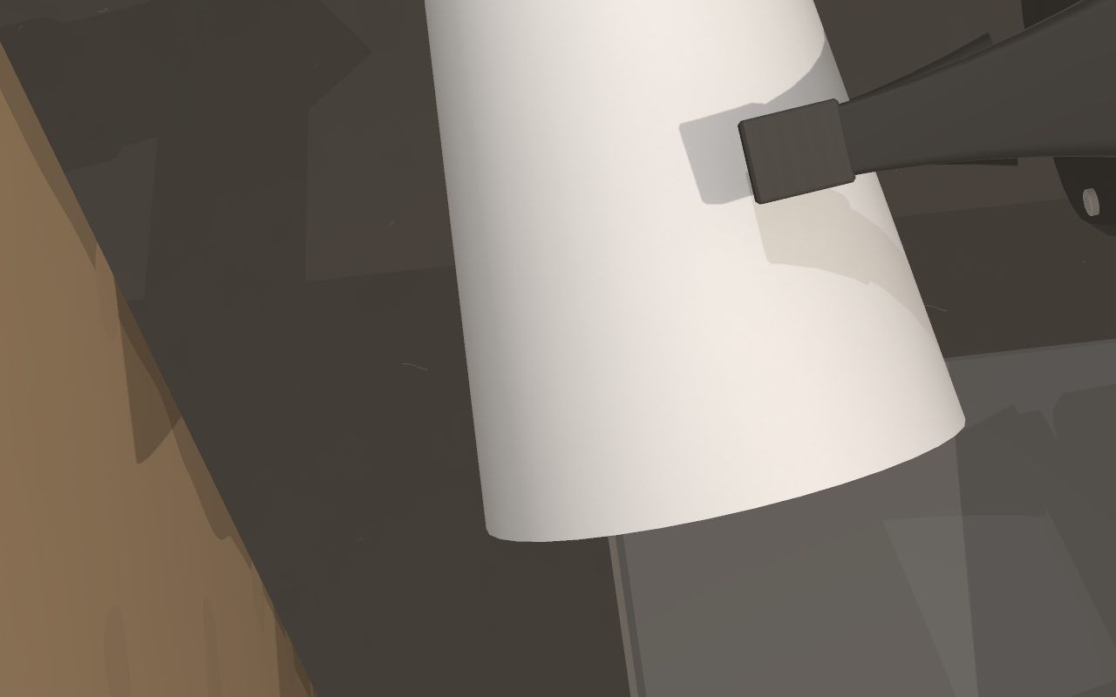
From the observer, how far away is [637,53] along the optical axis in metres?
0.301

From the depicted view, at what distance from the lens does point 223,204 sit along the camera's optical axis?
4.385 ft

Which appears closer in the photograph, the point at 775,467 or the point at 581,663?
the point at 775,467

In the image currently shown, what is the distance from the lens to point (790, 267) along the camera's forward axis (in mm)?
302

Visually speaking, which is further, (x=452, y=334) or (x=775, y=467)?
(x=452, y=334)

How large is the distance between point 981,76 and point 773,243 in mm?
41

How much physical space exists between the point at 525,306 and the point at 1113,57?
97 mm

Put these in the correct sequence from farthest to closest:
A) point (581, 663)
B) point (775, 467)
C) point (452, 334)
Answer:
1. point (452, 334)
2. point (581, 663)
3. point (775, 467)

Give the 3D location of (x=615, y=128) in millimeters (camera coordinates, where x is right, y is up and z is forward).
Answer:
(9, 34, 301)

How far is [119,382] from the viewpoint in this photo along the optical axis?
445mm

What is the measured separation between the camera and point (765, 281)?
0.300 metres

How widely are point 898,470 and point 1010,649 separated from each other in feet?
0.185

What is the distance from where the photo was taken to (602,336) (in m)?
0.302

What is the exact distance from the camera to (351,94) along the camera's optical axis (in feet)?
4.497

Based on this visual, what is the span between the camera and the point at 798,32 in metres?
0.313

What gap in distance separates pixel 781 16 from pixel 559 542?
3.127 ft

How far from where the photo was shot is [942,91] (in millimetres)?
284

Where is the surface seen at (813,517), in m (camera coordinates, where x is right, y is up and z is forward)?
(0.070, -0.046, 0.526)

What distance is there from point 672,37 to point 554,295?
0.146 ft

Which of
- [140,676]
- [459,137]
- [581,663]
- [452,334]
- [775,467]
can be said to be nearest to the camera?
[775,467]

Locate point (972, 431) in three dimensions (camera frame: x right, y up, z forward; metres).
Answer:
(0.115, -0.023, 0.536)

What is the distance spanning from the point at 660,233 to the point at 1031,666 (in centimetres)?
25.9
